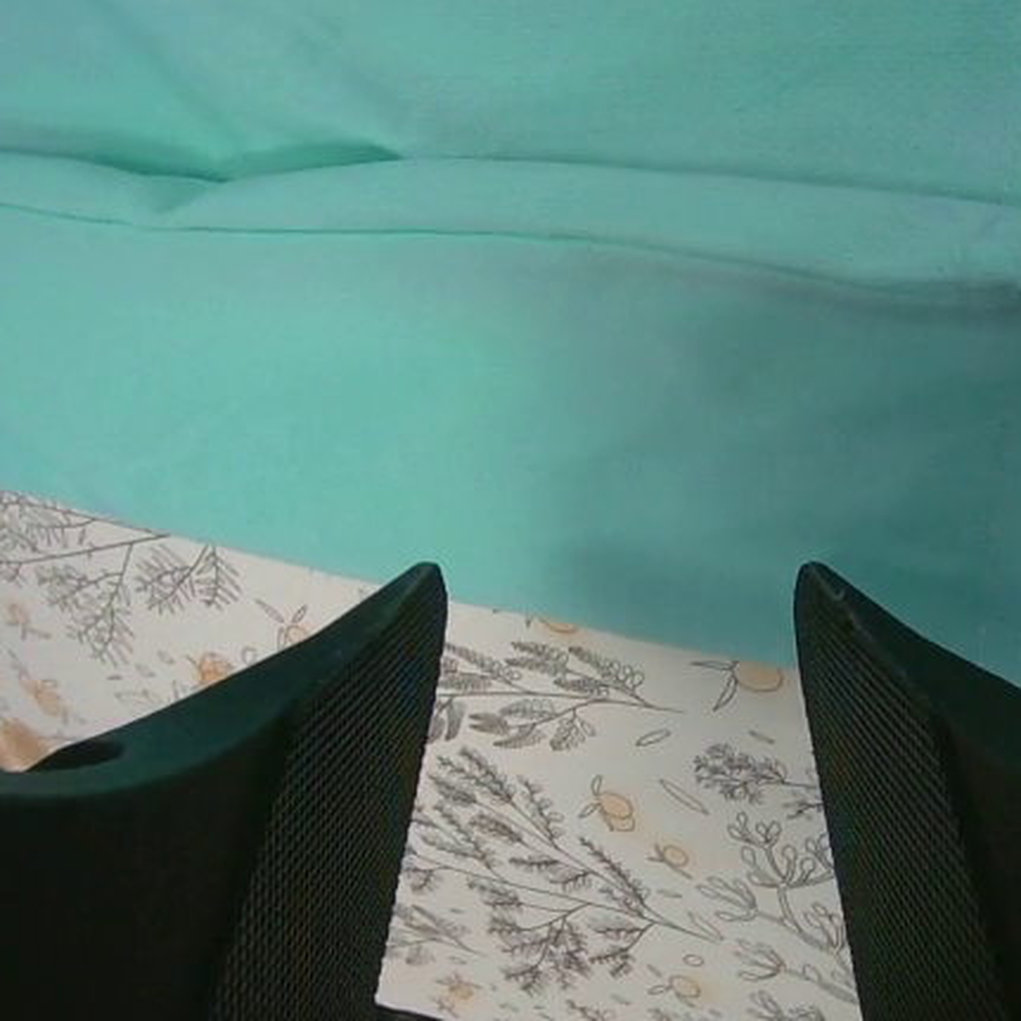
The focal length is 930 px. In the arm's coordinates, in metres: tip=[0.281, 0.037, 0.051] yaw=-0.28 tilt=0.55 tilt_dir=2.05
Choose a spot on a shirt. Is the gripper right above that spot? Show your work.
Shirt: at (579, 335)
Where the gripper would land: (695, 480)
Gap right in the picture ≈ -0.024 m
Gap up in the picture ≈ 0.026 m
Picture right, in the arm's axes = (cos(yaw), sin(yaw)) = (cos(-0.28), sin(-0.28)) = (0.961, -0.276)
Picture up, in the arm's axes = (-sin(yaw), cos(yaw)) = (0.276, 0.961)
Move = gap right * picture right + gap up * picture up = -0.024 * (0.961, -0.276) + 0.026 * (0.276, 0.961) = (-0.016, 0.032) m
Goal = tip + move = (0.281, 0.037) + (-0.016, 0.032) = (0.265, 0.069) m
Length of the move = sqrt((-0.016)^2 + 0.032^2) = 0.036 m
Lined up (within 0.02 m)? 0.036 >= 0.02, so no
